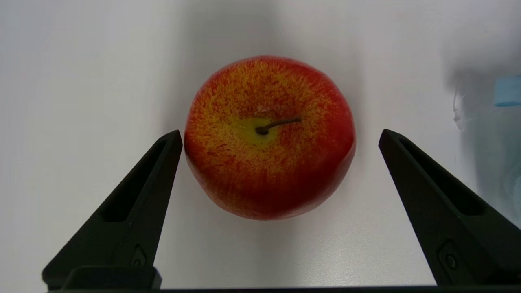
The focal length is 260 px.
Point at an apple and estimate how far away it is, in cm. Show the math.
Location: (270, 139)
Edges: (191, 104), (346, 172)
Span in pixels = √((346 − 191)² + (172 − 104)²) = 169 px
True span ≈ 7.3 cm
Depth = focal length × true span / span in pixels = 260 × 7.3 / 169 = 11.2 cm
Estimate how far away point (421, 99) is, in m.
0.174
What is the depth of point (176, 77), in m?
0.183
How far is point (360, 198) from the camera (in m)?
0.167
